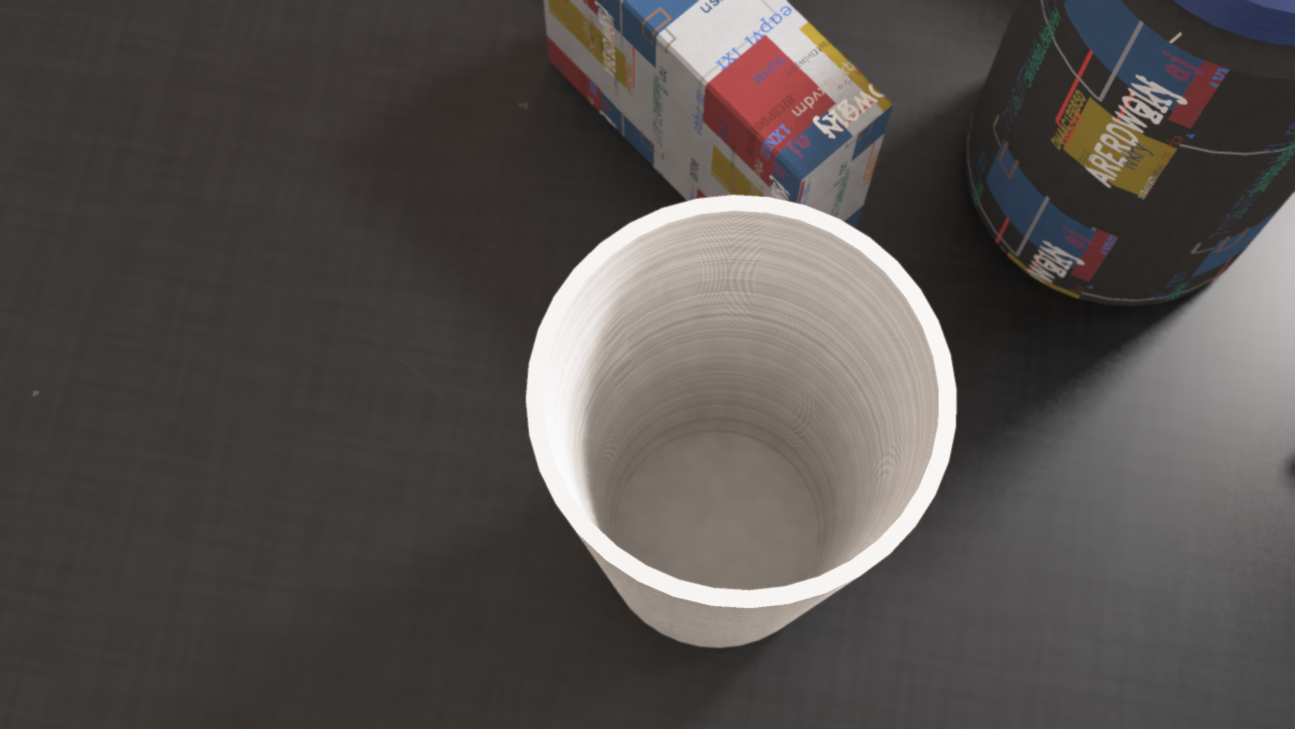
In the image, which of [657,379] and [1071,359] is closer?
[657,379]

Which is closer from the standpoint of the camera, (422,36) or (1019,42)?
(1019,42)

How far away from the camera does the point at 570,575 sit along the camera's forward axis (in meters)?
0.438

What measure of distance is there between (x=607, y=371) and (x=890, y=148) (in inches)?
4.99

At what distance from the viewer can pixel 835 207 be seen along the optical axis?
17.05 inches

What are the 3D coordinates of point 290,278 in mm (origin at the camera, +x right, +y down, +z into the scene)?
(-87, -21, 460)

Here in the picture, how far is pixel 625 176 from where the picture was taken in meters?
0.469

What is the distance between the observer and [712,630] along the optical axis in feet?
1.248

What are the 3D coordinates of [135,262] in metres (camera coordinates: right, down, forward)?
(-0.125, -0.025, 0.461)

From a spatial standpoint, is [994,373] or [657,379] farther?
[994,373]

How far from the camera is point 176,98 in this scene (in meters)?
0.474

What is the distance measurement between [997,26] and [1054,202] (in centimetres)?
8.2

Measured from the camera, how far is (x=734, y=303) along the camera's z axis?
1.246 feet

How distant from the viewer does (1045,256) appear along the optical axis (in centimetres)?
44.2

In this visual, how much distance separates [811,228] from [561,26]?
129 mm

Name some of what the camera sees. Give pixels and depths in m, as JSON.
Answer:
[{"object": "cup", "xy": [739, 412], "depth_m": 0.432}]

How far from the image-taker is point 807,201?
409 mm

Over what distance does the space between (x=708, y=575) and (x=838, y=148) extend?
10.5 centimetres
